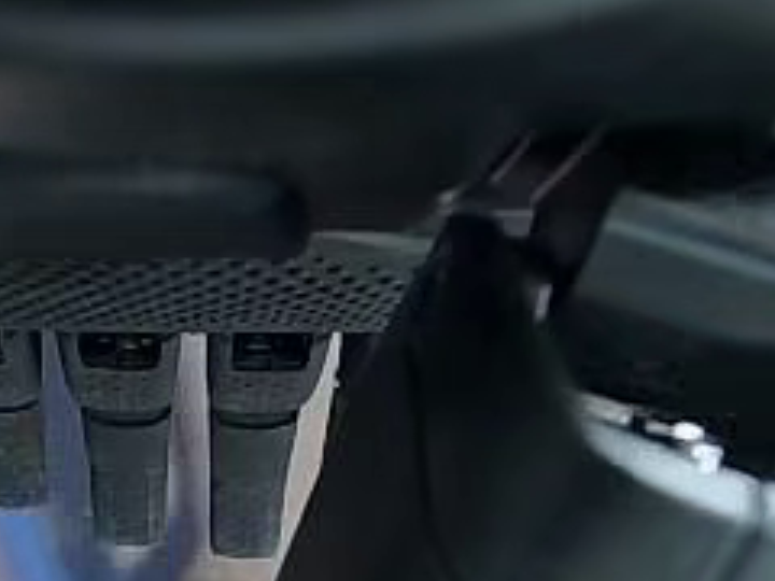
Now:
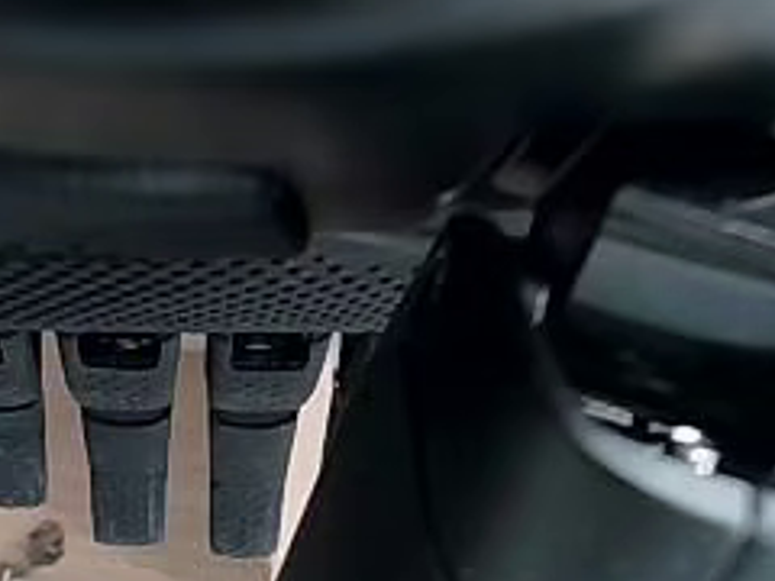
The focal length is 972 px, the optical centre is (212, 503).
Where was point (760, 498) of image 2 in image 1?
on the gripper
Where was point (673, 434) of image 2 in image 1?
on the gripper
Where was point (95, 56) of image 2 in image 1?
on the gripper
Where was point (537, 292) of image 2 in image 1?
on the gripper
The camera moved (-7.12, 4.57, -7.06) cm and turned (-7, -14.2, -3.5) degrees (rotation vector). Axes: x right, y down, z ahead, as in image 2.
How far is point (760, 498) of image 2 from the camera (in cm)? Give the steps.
Same point in image 1: it moves with the camera, so can't triangulate
Depth ≈ 5.3 cm
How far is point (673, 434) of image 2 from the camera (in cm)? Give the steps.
Same point in image 1: it moves with the camera, so can't triangulate
Depth ≈ 5.9 cm
